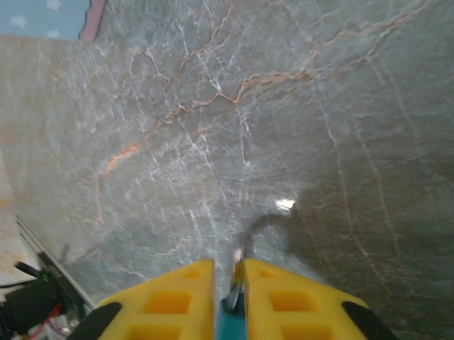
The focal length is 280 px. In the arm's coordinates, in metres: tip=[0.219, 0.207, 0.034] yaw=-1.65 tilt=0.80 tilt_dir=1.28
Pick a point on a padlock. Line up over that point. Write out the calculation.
Padlock: at (228, 324)
Spot straight below the gripper: (267, 248)
Gap right in the picture ≈ 0.000 m
Gap up in the picture ≈ -0.023 m
Picture right, in the arm's axes = (cos(yaw), sin(yaw)) = (cos(-1.65), sin(-1.65)) = (-0.079, -0.997)
Picture up, in the arm's axes = (-sin(yaw), cos(yaw)) = (0.997, -0.079)
Move = gap right × picture right + gap up × picture up = 0.000 × (-0.079, -0.997) + (-0.023) × (0.997, -0.079) = (-0.023, 0.002) m
Goal = tip + move = (0.219, 0.207) + (-0.023, 0.002) = (0.196, 0.209) m
Length of the move = √((-0.023)² + 0.002²) = 0.023 m
Lined up to begin with (within 0.02 m)? 0.023 ≥ 0.02, so no
